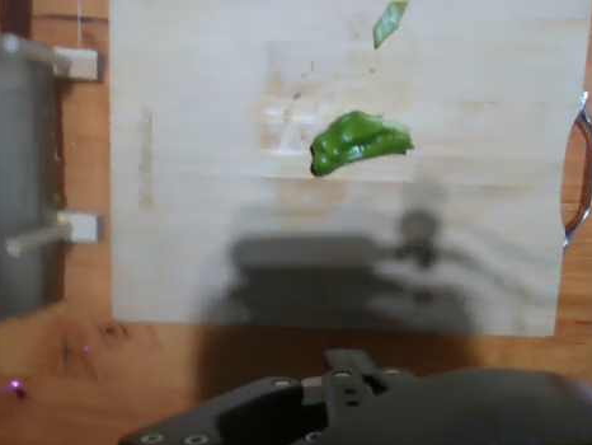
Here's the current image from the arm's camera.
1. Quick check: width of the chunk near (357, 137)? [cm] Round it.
3 cm
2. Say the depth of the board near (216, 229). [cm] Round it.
42 cm
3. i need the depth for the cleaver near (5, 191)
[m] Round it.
0.37 m
